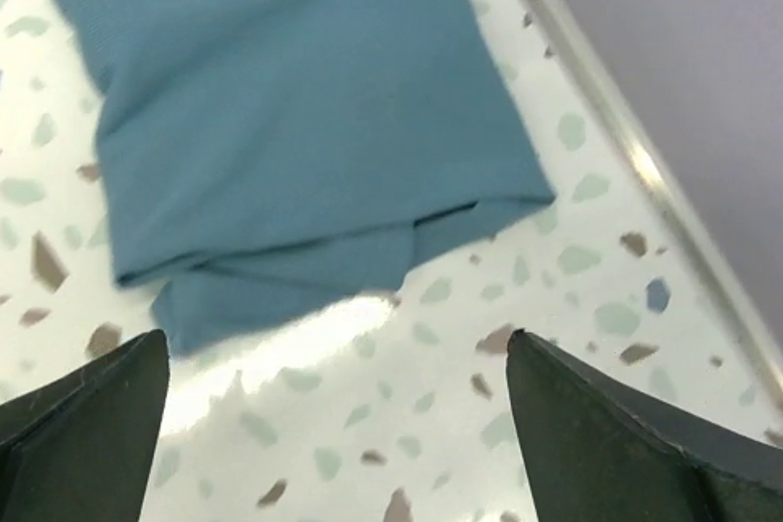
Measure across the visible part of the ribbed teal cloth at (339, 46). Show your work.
Physical span ≈ 17.4 cm
Opposite edges: (101, 119), (469, 7)
Span in pixels = √((469 - 101)² + (119 - 7)²) = 385 px
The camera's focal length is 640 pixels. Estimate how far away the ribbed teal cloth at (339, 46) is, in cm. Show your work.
Depth = focal length × physical span / span in pixels = 640 × 17.4 / 385 = 28.9 cm
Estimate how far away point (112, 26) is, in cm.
27.1
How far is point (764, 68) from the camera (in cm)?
27.4
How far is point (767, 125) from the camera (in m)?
0.284
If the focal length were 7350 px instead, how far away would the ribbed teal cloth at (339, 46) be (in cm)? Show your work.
Depth = focal length × physical span / span in pixels = 7350 × 17.4 / 385 = 332.2 cm
